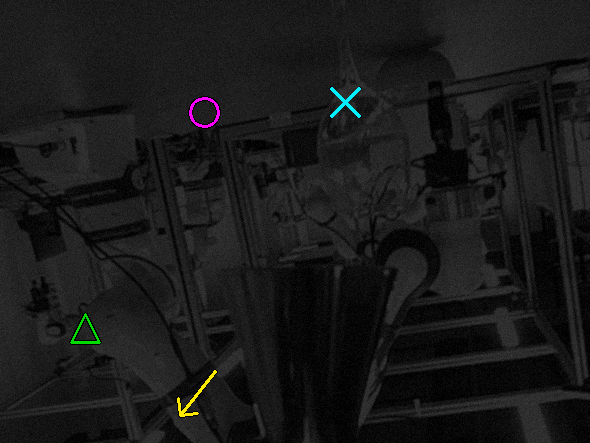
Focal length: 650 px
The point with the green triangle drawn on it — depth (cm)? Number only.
106.0
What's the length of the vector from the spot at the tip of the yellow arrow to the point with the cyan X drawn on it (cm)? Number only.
77.4
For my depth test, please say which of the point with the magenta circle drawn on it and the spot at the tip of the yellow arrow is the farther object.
point with the magenta circle drawn on it
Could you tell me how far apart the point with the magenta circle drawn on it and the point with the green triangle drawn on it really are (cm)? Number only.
54.7
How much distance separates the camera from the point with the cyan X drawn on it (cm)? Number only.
53.6
